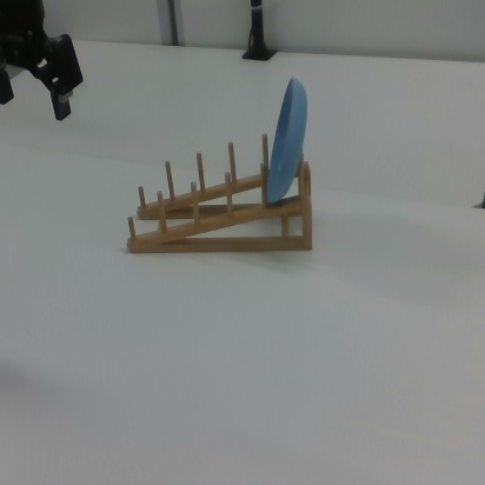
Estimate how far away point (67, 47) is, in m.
0.79
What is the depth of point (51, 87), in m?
0.81
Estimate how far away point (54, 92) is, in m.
0.81
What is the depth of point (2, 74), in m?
0.87
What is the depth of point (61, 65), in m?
0.78
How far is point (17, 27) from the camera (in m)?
0.77
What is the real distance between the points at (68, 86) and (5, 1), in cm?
11.2
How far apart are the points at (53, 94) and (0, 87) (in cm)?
9.2
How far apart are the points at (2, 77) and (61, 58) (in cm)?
12.5
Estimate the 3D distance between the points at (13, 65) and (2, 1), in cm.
9.5
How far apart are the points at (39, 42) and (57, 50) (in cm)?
2.8
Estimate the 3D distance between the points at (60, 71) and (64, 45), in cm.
2.8
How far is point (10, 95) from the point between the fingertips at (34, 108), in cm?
4.4
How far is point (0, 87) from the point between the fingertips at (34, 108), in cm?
5.0
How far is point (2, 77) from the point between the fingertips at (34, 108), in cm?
5.5
